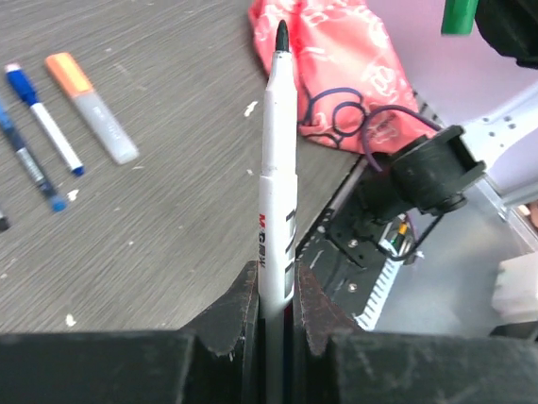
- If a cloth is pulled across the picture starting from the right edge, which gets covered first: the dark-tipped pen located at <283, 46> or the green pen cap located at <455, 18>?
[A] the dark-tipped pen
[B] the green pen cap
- [B] the green pen cap
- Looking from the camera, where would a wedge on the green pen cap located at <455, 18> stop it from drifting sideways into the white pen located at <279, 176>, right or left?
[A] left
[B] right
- [A] left
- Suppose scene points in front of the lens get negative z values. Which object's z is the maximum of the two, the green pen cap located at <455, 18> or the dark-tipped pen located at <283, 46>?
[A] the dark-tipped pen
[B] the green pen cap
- [A] the dark-tipped pen
